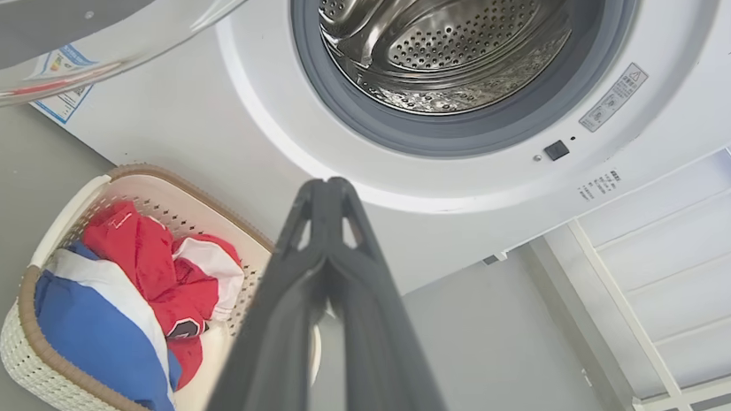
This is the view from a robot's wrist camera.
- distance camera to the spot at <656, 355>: 1.81 metres.
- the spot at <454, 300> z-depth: 1.24 metres.
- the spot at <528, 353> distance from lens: 1.44 metres.
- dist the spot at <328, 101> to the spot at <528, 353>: 1.23 metres.
